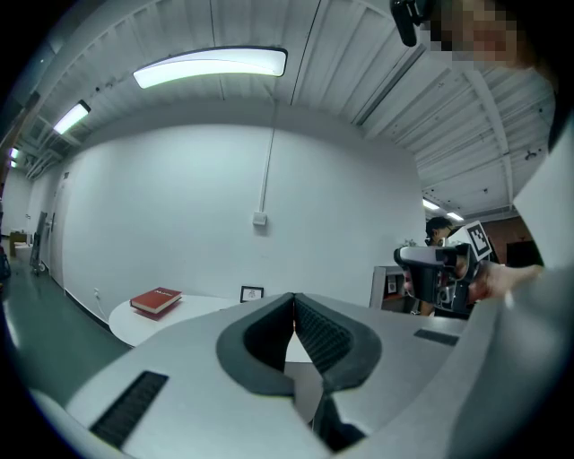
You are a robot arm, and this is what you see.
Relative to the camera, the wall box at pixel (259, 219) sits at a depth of 91 cm.
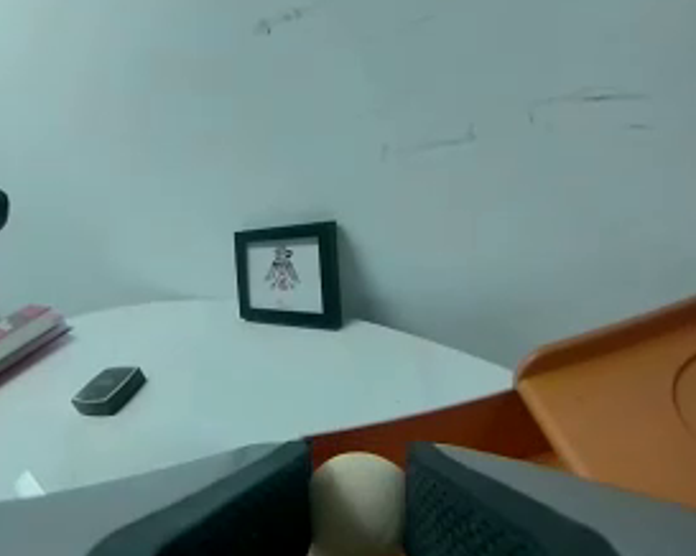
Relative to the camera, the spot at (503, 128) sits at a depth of 28 cm.
